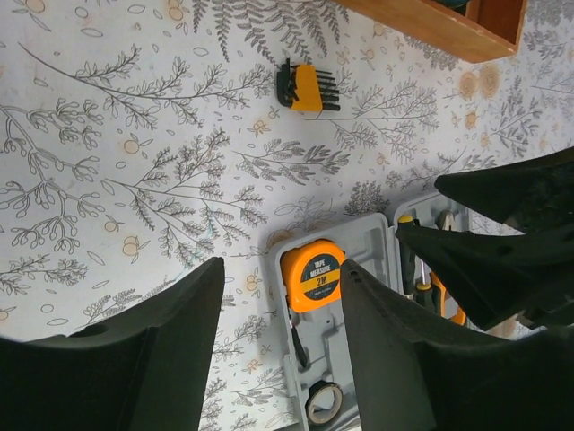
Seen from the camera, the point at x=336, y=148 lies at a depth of 312 mm.
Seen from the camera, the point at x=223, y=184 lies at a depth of 265 mm.
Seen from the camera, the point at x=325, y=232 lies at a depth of 296 mm.
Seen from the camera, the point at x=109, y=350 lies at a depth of 55 mm.
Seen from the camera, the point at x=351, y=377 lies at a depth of 345 mm.
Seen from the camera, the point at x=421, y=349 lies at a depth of 61 mm.
